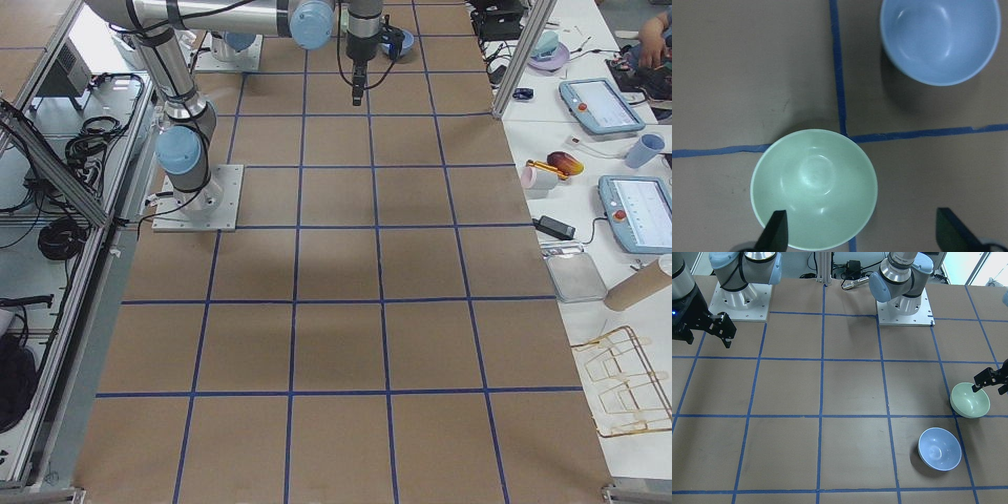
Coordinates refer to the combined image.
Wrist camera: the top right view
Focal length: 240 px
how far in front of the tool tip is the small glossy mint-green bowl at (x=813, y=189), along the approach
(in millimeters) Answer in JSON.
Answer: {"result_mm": 155}
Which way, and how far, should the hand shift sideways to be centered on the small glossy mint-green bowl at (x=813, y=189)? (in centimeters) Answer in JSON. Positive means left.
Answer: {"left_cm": 5.0}
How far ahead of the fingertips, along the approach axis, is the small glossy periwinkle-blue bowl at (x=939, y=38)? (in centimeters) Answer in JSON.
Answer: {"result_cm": 16.7}
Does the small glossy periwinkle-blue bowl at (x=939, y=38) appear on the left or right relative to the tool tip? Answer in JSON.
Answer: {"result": "right"}
